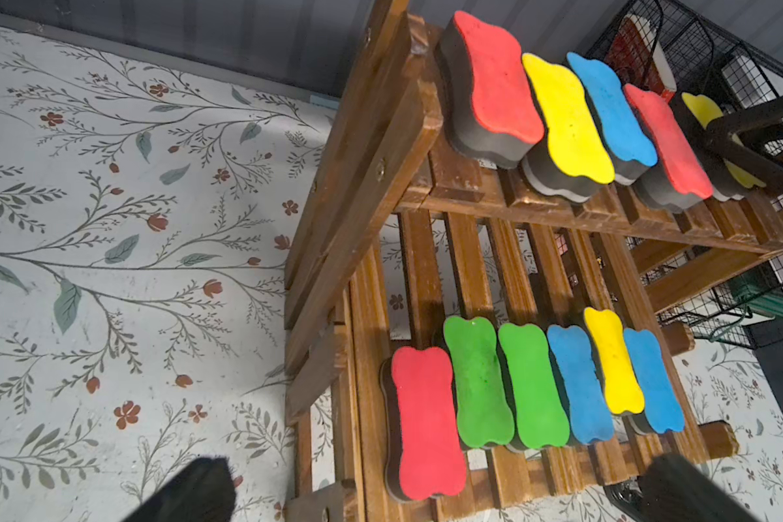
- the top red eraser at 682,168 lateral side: right
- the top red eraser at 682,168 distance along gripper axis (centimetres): 15
